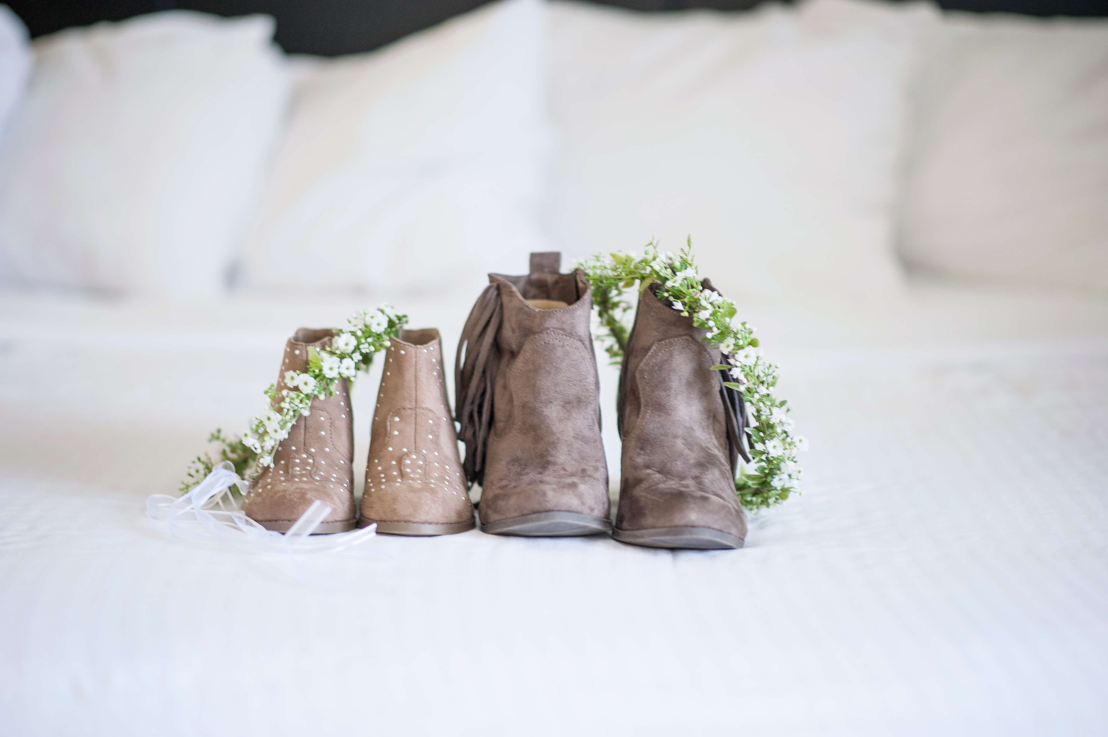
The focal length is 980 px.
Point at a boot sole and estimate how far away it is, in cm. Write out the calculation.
Pixel: (548, 525)
Endpoints: (481, 526), (611, 524)
Size in pixels = √((611 - 481)² + (526 - 524)²) = 130 px
Actual size ≈ 8.2 cm
Depth = focal length × actual size / size in pixels = 980 × 8.2 / 130 = 61.8 cm
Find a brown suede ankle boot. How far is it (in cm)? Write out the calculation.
Pixel: (534, 406)
Endpoints: (532, 255), (543, 534)
Size in pixels = √((543 - 532)² + (534 - 255)²) = 279 px
Actual size ≈ 19.1 cm
Depth = focal length × actual size / size in pixels = 980 × 19.1 / 279 = 67.1 cm
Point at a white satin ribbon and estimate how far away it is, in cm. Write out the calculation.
Pixel: (239, 528)
Endpoints: (146, 499), (368, 539)
Size in pixels = √((368 - 146)² + (539 - 499)²) = 226 px
Actual size ≈ 14.5 cm
Depth = focal length × actual size / size in pixels = 980 × 14.5 / 226 = 62.9 cm
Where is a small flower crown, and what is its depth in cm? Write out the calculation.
Pixel: (723, 336)
Endpoints: (625, 254), (800, 476)
Size in pixels = √((800 - 625)² + (476 - 254)²) = 283 px
Actual size ≈ 19.4 cm
Depth = focal length × actual size / size in pixels = 980 × 19.4 / 283 = 67.2 cm
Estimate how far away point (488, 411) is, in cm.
69.5
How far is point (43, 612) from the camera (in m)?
0.533
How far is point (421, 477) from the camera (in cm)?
64.5
